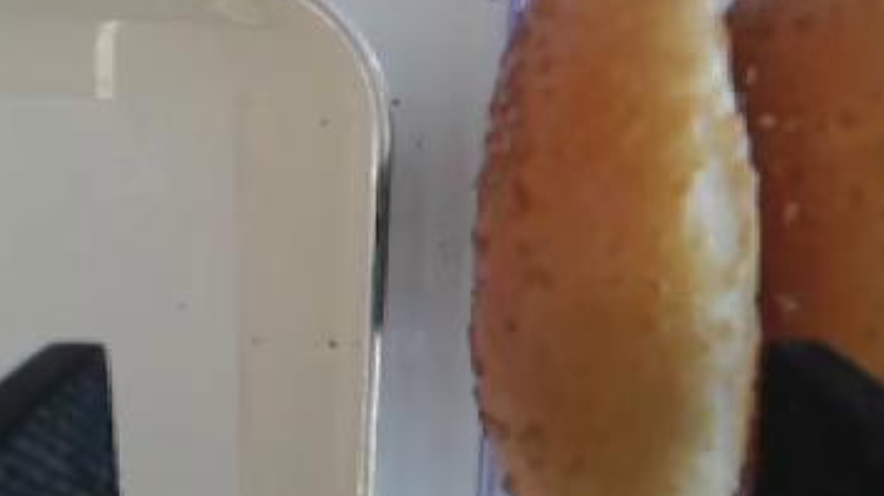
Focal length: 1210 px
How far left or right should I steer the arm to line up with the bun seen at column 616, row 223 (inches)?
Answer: 0.8 in to the right or so.
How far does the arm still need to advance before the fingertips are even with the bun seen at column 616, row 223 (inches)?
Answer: Approx. 0.6 in.
